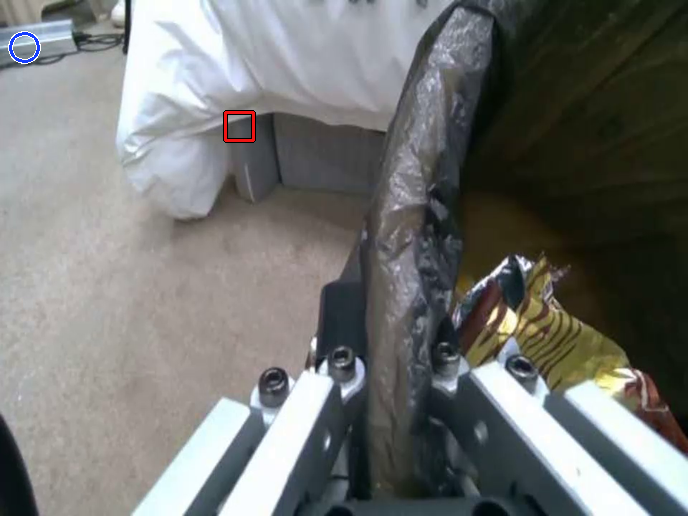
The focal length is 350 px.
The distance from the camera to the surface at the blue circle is 122 centimeters.
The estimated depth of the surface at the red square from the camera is 76 centimeters.
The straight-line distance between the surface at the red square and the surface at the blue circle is 106 centimeters.
